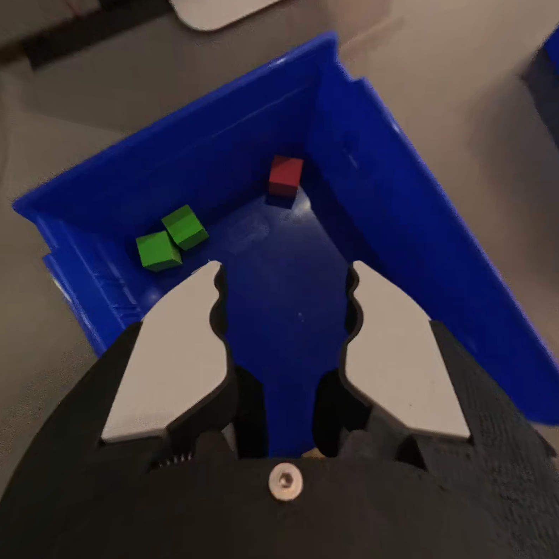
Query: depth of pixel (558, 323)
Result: Its depth is about 0.261 metres.
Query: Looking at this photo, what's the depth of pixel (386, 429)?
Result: 0.063 metres or so.
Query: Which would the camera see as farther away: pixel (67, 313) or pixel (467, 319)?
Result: Pixel (67, 313), it's more distant.
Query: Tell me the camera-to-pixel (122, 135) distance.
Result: Close to 0.275 metres.
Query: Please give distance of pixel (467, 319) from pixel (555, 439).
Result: Looks like 0.178 metres.
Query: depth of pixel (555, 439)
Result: Depth: 0.251 metres.
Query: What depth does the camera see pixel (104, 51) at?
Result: Approximately 0.284 metres.
